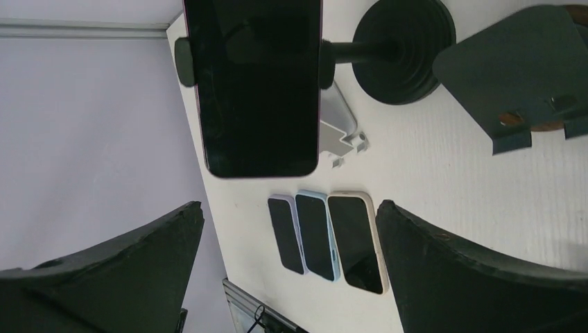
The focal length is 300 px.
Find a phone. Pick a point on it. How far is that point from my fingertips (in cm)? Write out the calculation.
Where the fingertips would meet: pixel (291, 205), depth ≈ 14.9 cm
Phone: pixel (253, 83), depth ≈ 16.8 cm
Forward = object depth - fingertip depth = 16.8 - 14.9 = 1.9 cm
Right of the fingertips ≈ -2.2 cm
Down from the fingertips ≈ -6.6 cm
Distance = √(forward² + right² + down²) = √(1.9² + (-2.2)² + (-6.6)²) = 7.2 cm
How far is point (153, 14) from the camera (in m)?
0.671
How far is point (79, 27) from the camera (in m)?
0.647
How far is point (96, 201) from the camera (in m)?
0.675
